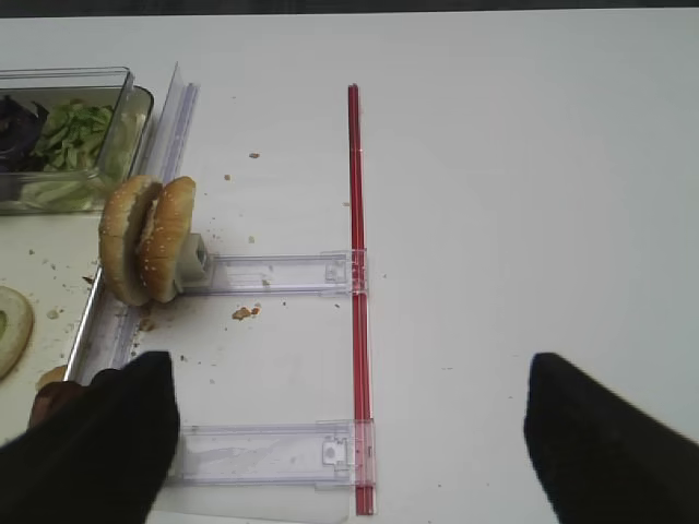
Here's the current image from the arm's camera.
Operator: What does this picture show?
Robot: A white work surface with bread buns standing on edge against a clear plastic divider, a clear container of green vegetables at the left, red strips down the middle, and scattered crumbs.
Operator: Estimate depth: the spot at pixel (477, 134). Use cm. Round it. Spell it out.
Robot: Fifty centimetres
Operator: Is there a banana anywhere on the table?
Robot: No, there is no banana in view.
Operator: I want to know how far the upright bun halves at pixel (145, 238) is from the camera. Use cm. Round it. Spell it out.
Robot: Thirty-four centimetres
